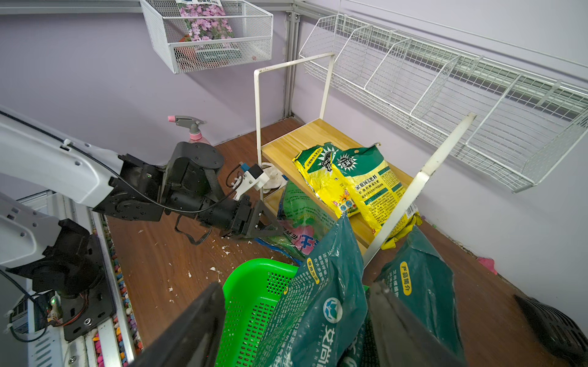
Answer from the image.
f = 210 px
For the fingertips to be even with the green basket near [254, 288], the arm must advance 21.5 centimetres.
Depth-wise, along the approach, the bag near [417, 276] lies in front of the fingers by 7.5 centimetres.
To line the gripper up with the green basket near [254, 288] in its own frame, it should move 8.5 centimetres to the left and 28.2 centimetres down.
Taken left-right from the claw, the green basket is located 8.5 centimetres to the left.
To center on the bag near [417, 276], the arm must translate right.
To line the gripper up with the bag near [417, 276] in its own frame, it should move 11.5 centimetres to the right and 7.7 centimetres down.
